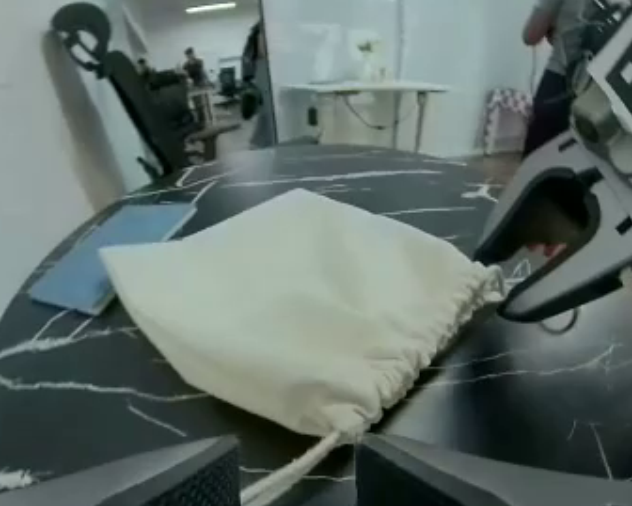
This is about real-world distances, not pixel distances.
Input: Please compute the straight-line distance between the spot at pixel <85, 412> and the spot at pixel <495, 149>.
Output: Around 4045 mm.
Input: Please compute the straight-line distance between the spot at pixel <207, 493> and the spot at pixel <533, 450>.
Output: Around 187 mm.
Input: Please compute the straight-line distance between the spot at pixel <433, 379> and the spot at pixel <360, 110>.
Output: Around 2252 mm.
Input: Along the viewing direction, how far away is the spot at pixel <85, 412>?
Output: Around 149 mm.
